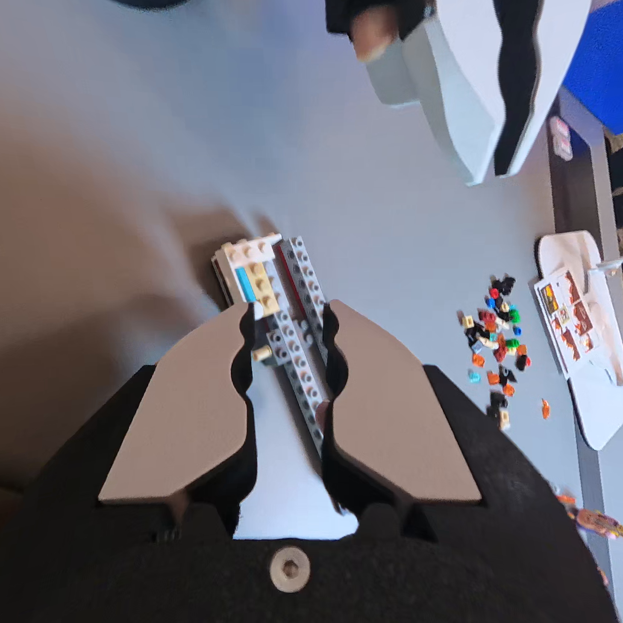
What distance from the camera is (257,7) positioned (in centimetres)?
21.1

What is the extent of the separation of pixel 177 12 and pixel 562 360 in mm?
409

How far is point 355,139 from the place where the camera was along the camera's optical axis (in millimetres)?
241

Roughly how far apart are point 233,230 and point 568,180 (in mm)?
468

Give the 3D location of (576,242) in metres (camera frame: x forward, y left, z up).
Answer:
(0.426, -0.304, 0.078)

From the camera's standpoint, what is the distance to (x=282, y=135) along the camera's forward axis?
0.204 m

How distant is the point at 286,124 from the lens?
20.7 centimetres

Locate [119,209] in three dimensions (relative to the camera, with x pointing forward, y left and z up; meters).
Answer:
(0.144, 0.083, 0.043)

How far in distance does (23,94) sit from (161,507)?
165 mm

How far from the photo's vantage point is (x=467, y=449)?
7.2 centimetres

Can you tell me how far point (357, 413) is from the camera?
79mm

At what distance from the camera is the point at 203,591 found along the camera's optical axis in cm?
4.4

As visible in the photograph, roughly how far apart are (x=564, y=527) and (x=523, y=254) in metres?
0.345

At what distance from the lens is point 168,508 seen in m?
0.059

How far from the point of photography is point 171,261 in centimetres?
15.3

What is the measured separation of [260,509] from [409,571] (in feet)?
0.412

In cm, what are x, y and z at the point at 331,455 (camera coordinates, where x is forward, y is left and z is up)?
(7.2, -0.4, -3.1)
